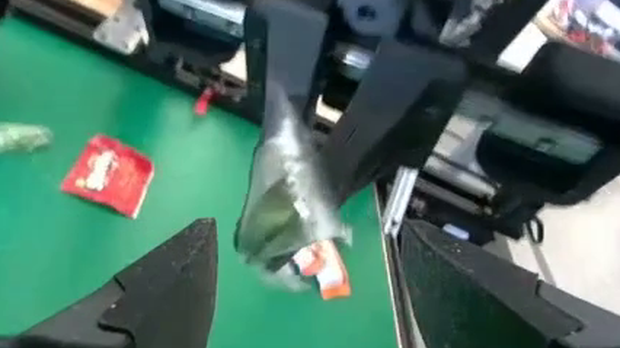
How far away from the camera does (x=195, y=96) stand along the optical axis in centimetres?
62.5

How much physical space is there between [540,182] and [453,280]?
11.6 cm

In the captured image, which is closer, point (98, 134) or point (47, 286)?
point (47, 286)

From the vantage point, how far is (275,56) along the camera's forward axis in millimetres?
151

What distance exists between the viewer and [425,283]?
0.097 m

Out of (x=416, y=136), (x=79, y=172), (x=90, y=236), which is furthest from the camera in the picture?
(x=79, y=172)

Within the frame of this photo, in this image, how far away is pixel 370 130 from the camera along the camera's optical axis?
0.476ft

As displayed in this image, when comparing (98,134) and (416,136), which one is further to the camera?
(98,134)

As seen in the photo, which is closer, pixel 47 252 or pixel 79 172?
pixel 47 252

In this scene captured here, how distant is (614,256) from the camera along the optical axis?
10.236ft

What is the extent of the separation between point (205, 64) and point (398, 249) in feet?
1.554

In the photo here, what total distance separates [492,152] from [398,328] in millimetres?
382

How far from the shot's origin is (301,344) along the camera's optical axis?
0.448 metres

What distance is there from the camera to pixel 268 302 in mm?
460

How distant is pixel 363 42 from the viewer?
16.8cm

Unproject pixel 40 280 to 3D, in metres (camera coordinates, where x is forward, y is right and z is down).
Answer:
(0.355, -0.213, 0.084)

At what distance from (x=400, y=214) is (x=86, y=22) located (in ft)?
1.636

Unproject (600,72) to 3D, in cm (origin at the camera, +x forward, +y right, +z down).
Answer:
(14.5, 8.6, -3.0)

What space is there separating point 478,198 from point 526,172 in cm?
66.4

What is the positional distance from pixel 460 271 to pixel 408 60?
78 mm

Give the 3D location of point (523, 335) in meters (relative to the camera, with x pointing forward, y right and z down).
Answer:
(0.068, 0.029, 0.022)

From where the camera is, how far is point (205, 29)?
0.201m

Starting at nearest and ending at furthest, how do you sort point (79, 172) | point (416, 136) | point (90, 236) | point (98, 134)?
point (416, 136) < point (90, 236) < point (79, 172) < point (98, 134)
